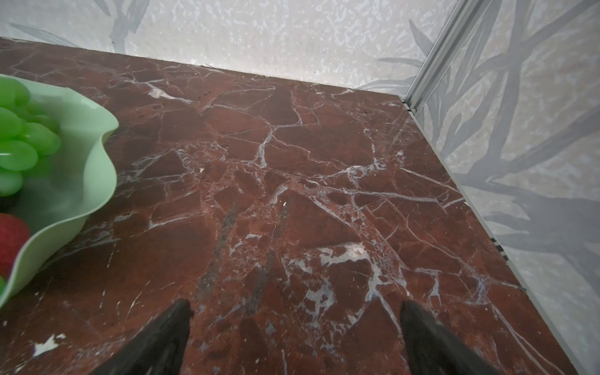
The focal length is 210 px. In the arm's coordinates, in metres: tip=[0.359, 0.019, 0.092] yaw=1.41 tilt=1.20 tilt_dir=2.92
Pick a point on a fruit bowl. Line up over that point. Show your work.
Fruit bowl: at (59, 199)
Where the gripper would land: (274, 341)
Gap right in the image ≈ -0.195 m
Gap up in the image ≈ 0.094 m
Image right, in the arm's axes = (cos(yaw), sin(yaw)) = (cos(1.41), sin(1.41)) = (0.160, 0.987)
Image up, in the arm's axes = (-sin(yaw), cos(yaw)) = (-0.987, 0.160)
Move = gap right * image right + gap up * image up = -0.195 * (0.160, 0.987) + 0.094 * (-0.987, 0.160) = (-0.124, -0.177) m
Goal = tip + move = (0.359, 0.019) + (-0.124, -0.177) = (0.235, -0.158) m
Length of the move = sqrt((-0.124)^2 + (-0.177)^2) = 0.216 m
Lined up before the move (within 0.02 m)? 0.216 >= 0.02, so no
